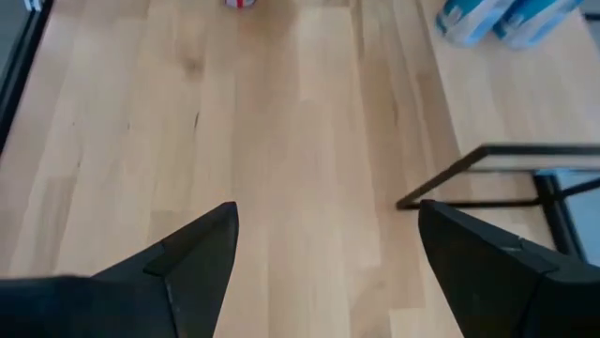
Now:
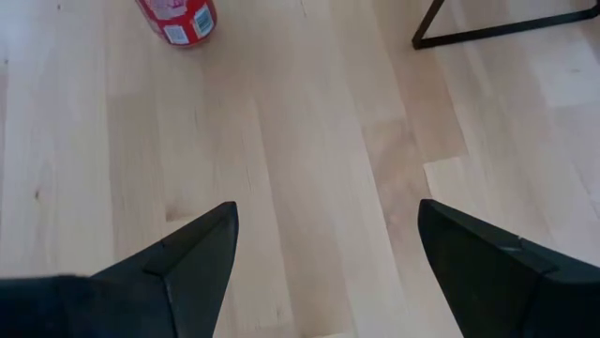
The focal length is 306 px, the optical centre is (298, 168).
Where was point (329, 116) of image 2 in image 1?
[323, 256]
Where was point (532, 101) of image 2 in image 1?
hidden
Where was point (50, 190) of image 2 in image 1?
hidden
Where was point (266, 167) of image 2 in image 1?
[267, 291]
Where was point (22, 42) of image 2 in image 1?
[96, 149]
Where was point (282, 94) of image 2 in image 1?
[290, 230]
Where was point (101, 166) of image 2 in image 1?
hidden
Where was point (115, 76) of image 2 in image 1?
[162, 191]
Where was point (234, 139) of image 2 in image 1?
[247, 263]
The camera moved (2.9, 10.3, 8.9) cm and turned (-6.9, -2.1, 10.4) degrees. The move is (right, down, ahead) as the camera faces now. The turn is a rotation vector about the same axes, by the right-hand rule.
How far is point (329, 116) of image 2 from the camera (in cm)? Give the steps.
Match in image 1: (323, 256)
Lens distortion: small
Corrected for the turn = (323, 256) rotated by (6.9, 2.1, -10.4) degrees = (345, 211)
Shift in y = 211 - 116 = 95 px
Pixels from centre = 211 - 168 = 43 px
Depth = (focal length * move down - pixels from centre * move ahead) / shift = (306 * 10.3 - 43 * 8.9) / 95 = (3151.8 - 382.7) / 95 = 2769.1 / 95 = 29.1 cm
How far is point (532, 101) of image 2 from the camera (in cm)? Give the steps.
Match in image 1: hidden, so can't triangulate
Depth ≈ 29.9 cm
